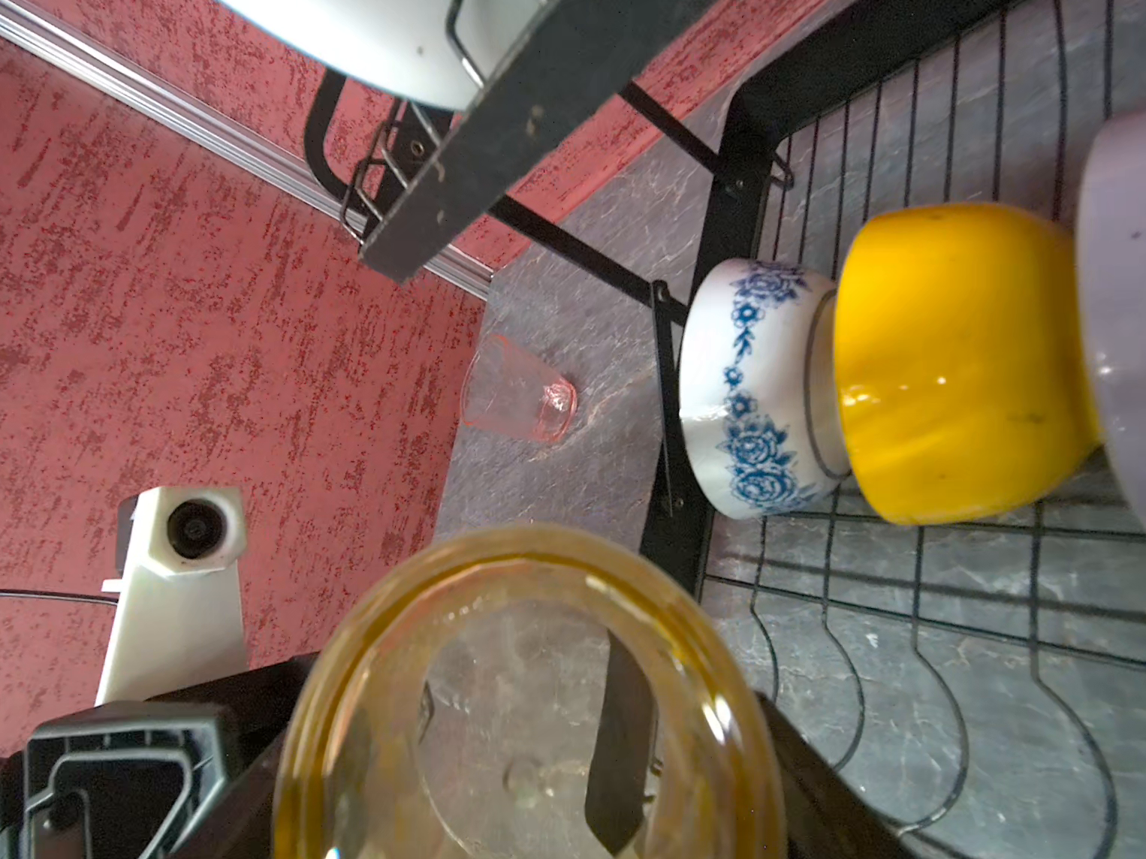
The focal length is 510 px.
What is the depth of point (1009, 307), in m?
0.141
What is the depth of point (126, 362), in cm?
56.7
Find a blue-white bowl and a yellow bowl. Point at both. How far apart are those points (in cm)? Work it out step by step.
Blue-white bowl: pixel (755, 370), depth ≈ 19.5 cm
Yellow bowl: pixel (970, 423), depth ≈ 14.6 cm
Gap in the image plane ≈ 4.5 cm
Depth gap = 19.5 - 14.6 = 4.9 cm
Straight-line distance = sqrt(gap in the image plane^2 + depth gap^2) = sqrt(4.5^2 + 4.9^2) = 6.7 cm
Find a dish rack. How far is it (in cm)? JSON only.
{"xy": [1011, 667], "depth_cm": 19.3}
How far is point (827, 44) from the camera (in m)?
0.280
